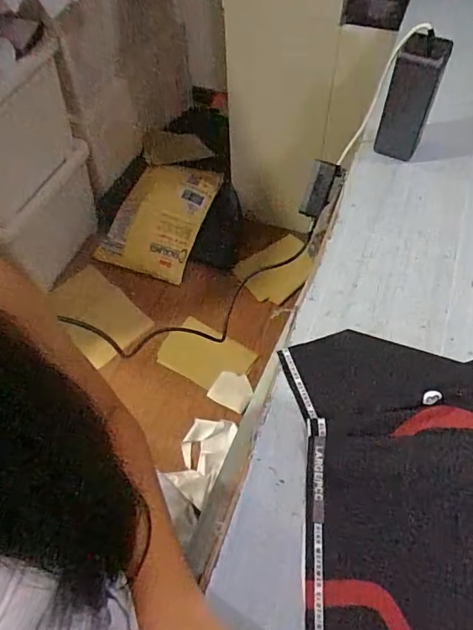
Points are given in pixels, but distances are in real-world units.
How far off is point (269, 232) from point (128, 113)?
0.58m

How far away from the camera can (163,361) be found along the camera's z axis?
49.70 inches

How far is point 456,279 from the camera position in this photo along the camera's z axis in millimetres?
517

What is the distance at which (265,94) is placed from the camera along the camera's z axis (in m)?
1.60

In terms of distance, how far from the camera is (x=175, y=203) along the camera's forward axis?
4.873 feet

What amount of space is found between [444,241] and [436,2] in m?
0.69

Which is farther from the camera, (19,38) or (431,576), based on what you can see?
(19,38)

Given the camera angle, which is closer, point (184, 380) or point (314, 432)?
point (314, 432)

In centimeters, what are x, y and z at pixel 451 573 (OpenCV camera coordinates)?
(16.2, 19.5, 36.5)

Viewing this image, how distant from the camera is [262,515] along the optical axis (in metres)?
0.39

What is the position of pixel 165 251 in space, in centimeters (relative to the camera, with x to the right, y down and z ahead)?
(-21.3, -19.0, 145.4)

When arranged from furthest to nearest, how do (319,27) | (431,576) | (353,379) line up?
(319,27) > (353,379) > (431,576)

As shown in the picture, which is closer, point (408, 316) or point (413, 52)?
point (408, 316)

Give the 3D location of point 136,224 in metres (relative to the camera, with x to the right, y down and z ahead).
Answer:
(-0.306, -0.278, 1.477)

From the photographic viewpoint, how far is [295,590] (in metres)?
0.36

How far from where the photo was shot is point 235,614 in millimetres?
353

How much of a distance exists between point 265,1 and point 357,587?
4.521 feet

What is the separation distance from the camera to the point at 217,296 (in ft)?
4.64

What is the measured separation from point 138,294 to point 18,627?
1213mm

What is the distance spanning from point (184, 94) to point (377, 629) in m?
1.90

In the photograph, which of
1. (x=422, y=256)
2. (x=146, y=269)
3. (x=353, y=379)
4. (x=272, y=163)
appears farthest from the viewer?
(x=272, y=163)

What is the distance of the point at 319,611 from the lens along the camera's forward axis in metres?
0.35

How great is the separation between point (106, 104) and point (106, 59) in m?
0.13
